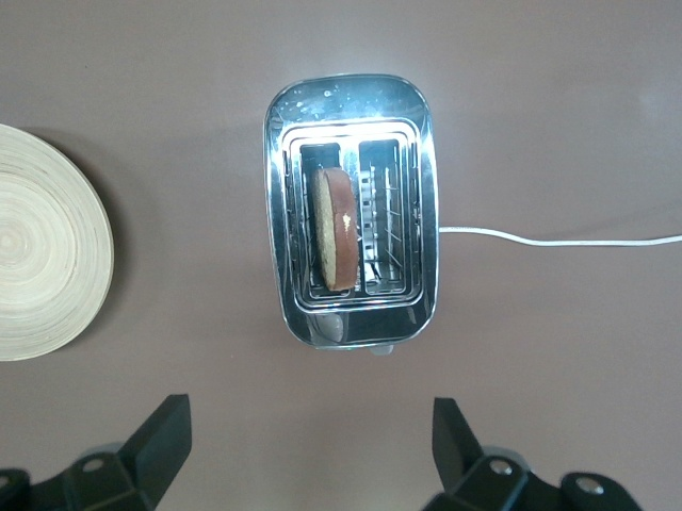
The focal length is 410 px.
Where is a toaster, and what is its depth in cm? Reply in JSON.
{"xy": [352, 104], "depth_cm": 35.5}
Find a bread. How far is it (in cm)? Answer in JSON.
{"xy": [336, 229], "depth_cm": 31.7}
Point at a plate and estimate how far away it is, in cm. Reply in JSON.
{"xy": [49, 256], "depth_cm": 54.3}
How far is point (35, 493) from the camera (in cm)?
10.2
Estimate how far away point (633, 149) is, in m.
0.551
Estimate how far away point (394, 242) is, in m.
0.430
